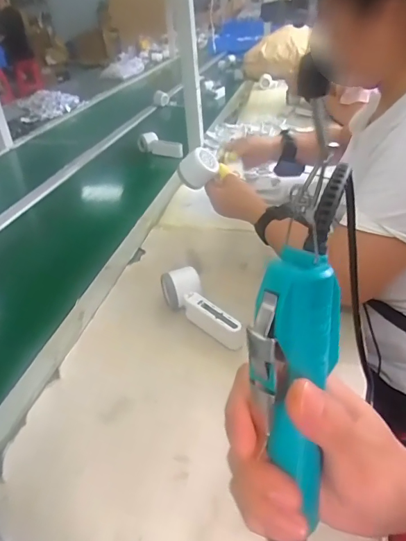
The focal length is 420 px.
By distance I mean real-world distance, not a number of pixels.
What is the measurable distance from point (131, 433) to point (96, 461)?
4.5 cm

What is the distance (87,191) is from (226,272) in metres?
1.106

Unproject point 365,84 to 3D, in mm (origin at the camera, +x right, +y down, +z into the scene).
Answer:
(267, -306, 664)

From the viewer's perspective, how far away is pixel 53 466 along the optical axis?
46.3 centimetres

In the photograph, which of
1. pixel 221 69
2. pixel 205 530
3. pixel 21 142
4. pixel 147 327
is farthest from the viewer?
pixel 221 69

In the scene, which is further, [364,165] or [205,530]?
[364,165]

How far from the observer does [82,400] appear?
1.710 feet

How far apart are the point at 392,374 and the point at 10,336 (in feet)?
5.330

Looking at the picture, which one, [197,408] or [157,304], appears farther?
[157,304]

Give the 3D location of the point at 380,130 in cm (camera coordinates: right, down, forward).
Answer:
(23.9, -18.9, 54.8)

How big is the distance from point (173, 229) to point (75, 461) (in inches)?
18.53

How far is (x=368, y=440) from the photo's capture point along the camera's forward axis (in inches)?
8.78

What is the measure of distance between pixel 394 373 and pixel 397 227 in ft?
0.930

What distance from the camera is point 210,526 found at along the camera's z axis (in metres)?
0.409

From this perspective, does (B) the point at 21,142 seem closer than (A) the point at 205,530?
No

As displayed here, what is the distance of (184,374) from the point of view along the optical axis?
1.789 feet

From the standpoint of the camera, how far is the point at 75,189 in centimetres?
164.4

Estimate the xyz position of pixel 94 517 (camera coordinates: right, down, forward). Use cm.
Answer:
(-10.5, 23.7, 42.5)

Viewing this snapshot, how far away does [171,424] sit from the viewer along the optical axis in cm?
48.8

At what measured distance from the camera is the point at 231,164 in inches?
34.95

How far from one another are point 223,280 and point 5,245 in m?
1.294

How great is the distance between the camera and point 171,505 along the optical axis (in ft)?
1.400

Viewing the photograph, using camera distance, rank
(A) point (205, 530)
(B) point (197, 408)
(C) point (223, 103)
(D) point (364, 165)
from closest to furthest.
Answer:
(A) point (205, 530) < (B) point (197, 408) < (D) point (364, 165) < (C) point (223, 103)
